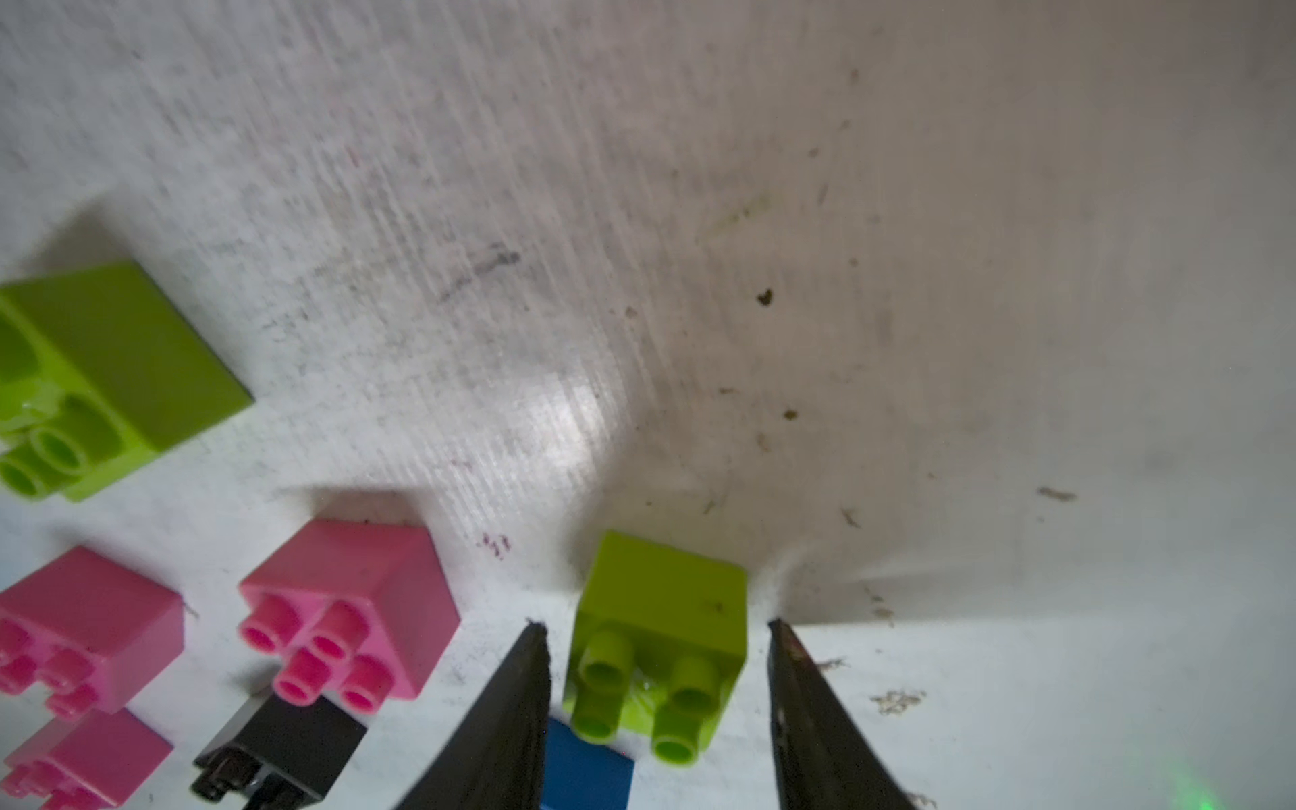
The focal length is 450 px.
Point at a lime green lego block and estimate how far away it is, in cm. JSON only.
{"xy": [659, 636], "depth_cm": 8.1}
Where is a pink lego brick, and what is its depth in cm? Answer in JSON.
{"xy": [348, 597], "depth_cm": 9.2}
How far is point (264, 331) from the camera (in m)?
0.087
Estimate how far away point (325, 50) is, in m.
0.066
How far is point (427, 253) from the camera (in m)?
0.077
